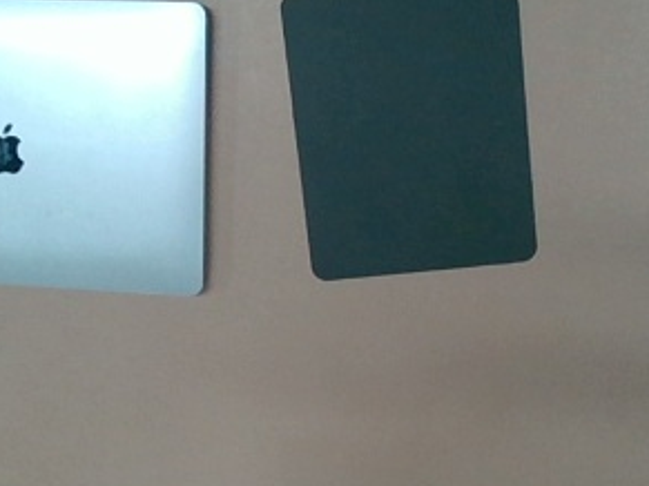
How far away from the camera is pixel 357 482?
0.67 meters

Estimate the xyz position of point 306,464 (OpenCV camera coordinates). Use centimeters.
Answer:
(-1.4, 17.3, 67.1)

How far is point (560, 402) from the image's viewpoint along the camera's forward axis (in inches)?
25.46

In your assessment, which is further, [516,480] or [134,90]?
[516,480]

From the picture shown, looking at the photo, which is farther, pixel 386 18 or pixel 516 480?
pixel 516 480

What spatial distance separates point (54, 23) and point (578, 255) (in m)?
0.41

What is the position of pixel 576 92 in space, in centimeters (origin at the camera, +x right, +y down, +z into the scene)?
(17.6, -10.5, 60.6)

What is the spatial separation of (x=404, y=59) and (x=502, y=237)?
146 mm

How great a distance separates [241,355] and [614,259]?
11.19 inches

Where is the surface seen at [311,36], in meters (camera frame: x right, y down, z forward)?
(-0.009, -0.146, 0.612)

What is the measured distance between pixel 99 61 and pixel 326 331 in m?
0.26

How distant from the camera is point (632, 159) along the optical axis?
61.1 centimetres

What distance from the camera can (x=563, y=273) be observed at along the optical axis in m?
0.63

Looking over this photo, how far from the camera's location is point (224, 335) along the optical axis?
0.66m

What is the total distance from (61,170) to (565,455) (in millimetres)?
434

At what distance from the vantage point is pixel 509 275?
24.90 inches

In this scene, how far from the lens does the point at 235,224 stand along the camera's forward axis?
0.64 m

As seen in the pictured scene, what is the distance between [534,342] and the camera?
2.100 feet

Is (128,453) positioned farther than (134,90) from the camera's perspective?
Yes

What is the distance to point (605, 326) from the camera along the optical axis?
2.080 ft

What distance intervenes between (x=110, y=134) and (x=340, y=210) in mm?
176
